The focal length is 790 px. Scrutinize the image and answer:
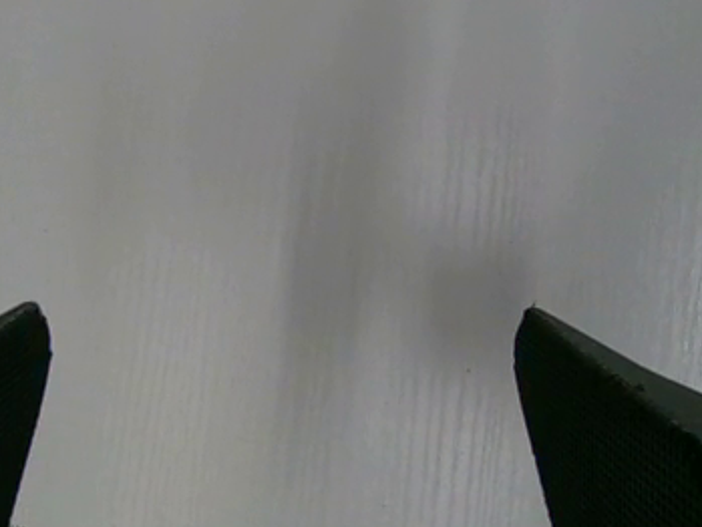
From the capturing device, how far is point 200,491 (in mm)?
286

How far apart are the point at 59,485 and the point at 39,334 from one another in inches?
7.02

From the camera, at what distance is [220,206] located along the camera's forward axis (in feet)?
0.911

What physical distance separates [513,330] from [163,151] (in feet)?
0.450

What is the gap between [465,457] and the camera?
10.34 inches

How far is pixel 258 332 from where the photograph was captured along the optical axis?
277 millimetres

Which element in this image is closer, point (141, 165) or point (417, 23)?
point (417, 23)

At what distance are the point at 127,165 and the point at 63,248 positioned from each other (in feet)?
0.138

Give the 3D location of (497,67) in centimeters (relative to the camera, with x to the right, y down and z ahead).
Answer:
(4.6, -6.2, 25.2)

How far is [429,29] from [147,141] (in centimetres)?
10.8

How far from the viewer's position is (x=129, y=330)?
0.950 feet

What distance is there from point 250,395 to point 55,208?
0.341ft

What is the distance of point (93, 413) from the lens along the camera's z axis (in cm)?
29.5

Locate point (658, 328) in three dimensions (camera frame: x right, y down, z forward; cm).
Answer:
(9.3, 2.0, 24.6)

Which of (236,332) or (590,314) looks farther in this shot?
(236,332)

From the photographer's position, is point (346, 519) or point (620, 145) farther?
point (346, 519)

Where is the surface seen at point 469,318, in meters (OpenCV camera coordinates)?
(0.038, 0.018, 0.259)

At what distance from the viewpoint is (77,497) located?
0.299m

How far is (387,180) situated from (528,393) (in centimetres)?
12.9

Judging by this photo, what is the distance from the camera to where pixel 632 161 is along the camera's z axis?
24.5 centimetres

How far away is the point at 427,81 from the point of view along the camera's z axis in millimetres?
258
